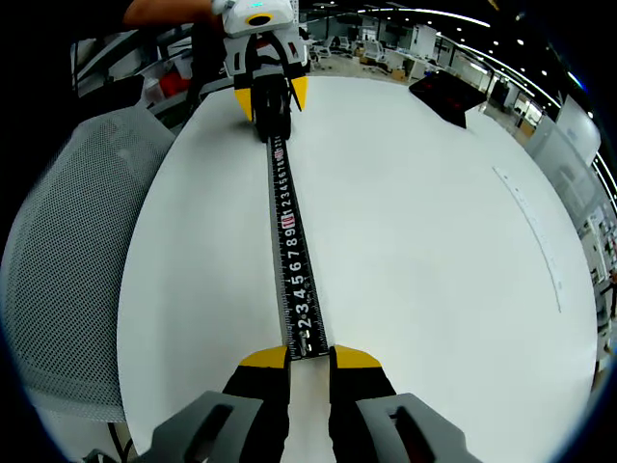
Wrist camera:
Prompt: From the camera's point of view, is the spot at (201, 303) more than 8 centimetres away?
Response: Yes.

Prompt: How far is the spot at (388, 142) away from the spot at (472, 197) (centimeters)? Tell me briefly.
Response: They're about 14.0 centimetres apart.

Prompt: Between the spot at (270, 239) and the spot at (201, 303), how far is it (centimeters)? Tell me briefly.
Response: I get 7.9 centimetres.

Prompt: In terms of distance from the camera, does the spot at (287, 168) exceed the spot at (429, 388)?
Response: Yes.

